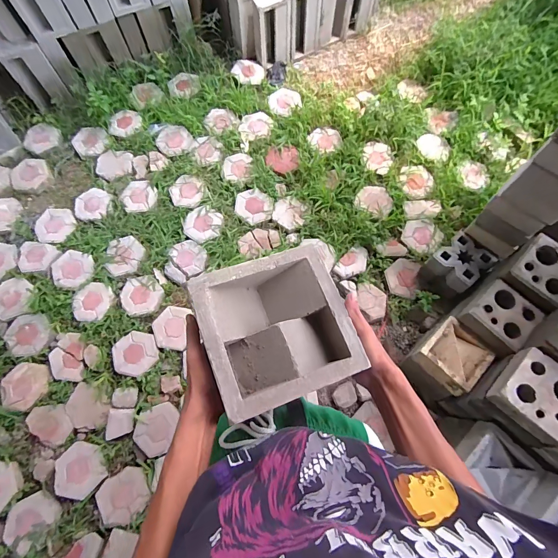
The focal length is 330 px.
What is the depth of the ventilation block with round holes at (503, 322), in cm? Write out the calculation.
Endpoints: (466, 298), (522, 346)
Actual span ≈ 27.2 cm
Apparent span = sqrt((522 - 466)^2 + (346 - 298)^2) = 74 px
Depth = focal length * actual span / apparent span = 330 * 27.2 / 74 = 121.3 cm
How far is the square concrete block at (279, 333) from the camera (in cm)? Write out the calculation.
Endpoints: (207, 354), (343, 298)
Actual span ≈ 21.2 cm
Apparent span = sqrt((343 - 207)^2 + (354 - 298)^2) = 147 px
Depth = focal length * actual span / apparent span = 330 * 21.2 / 147 = 47.6 cm
